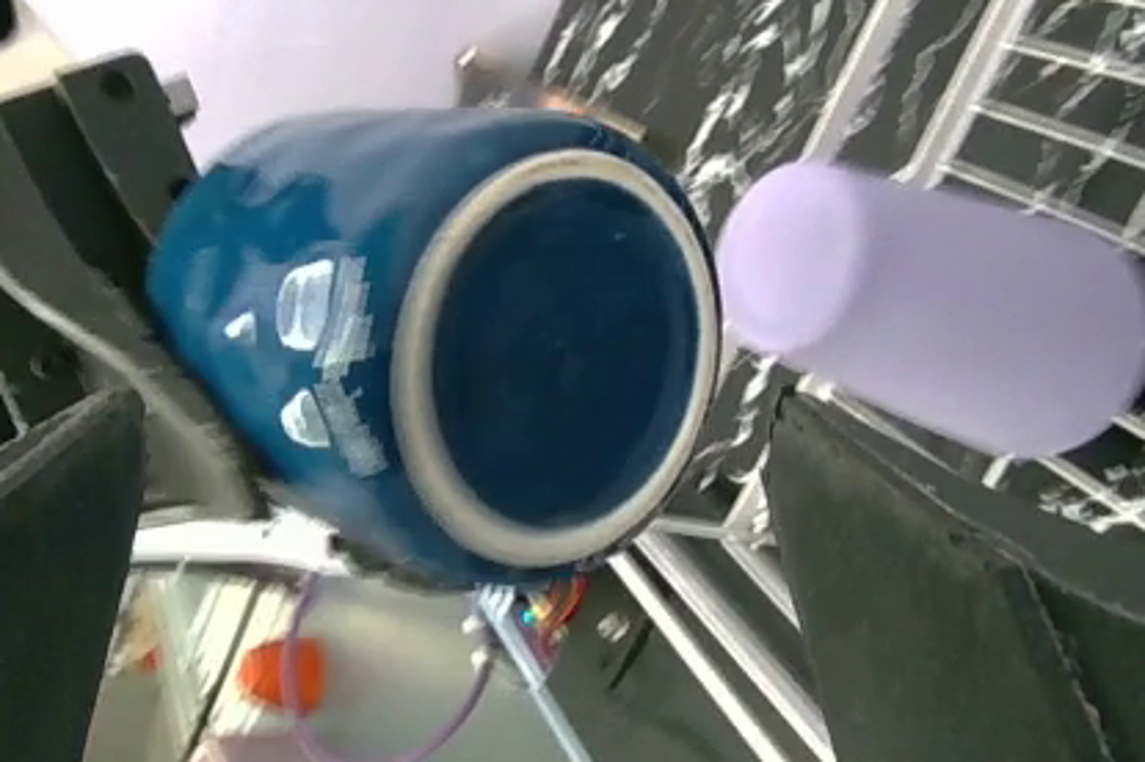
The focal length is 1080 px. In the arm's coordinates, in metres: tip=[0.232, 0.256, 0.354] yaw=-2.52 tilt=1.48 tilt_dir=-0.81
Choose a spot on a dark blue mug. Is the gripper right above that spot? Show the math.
Dark blue mug: pixel (445, 310)
Going straight down, the gripper lands: right of the picture
Offset right in the picture ≈ -0.005 m
Offset up in the picture ≈ 0.019 m
Picture right, in the arm's axes = (cos(yaw), sin(yaw)) = (cos(-2.52), sin(-2.52)) = (-0.813, -0.582)
Picture up, in the arm's axes = (-sin(yaw), cos(yaw)) = (0.582, -0.813)
Move = offset right × picture right + offset up × picture up = -0.005 × (-0.813, -0.582) + 0.019 × (0.582, -0.813) = (0.015, -0.013) m
Goal = tip + move = (0.232, 0.256) + (0.015, -0.013) = (0.247, 0.243) m
Distance to move = √(0.015² + (-0.013)²) = 0.01985 m
Lined up (within 0.02 m)? 0.01985 < 0.02, so yes
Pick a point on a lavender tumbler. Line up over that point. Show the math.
Lavender tumbler: pixel (980, 318)
Going straight down, the gripper lands: right of the picture
Offset right in the picture ≈ -0.035 m
Offset up in the picture ≈ 0.092 m
Picture right, in the arm's axes = (cos(yaw), sin(yaw)) = (cos(-2.52), sin(-2.52)) = (-0.813, -0.582)
Picture up, in the arm's axes = (-sin(yaw), cos(yaw)) = (0.582, -0.813)
Move = offset right × picture right + offset up × picture up = -0.035 × (-0.813, -0.582) + 0.092 × (0.582, -0.813) = (0.082, -0.054) m
Goal = tip + move = (0.232, 0.256) + (0.082, -0.054) = (0.314, 0.202) m
Distance to move = √(0.082² + (-0.054)²) = 0.098 m
Already lined up (within 0.02 m)? 0.098 ≥ 0.02, so no
